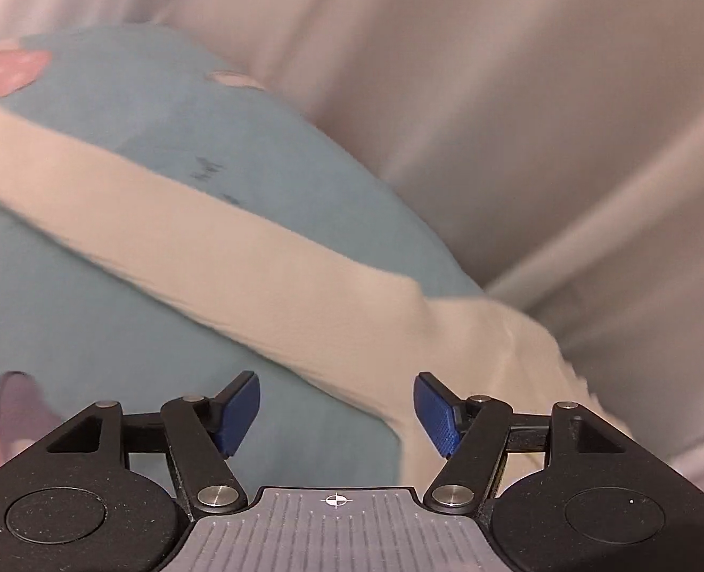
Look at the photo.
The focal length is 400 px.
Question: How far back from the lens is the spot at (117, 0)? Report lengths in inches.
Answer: 13.8 in

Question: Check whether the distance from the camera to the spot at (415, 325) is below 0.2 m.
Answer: no

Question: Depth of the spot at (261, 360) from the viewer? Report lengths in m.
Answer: 0.193 m

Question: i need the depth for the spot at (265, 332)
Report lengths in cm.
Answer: 19.2 cm

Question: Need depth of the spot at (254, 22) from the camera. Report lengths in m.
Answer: 0.369 m

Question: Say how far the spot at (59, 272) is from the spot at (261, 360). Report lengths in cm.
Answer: 11.2 cm

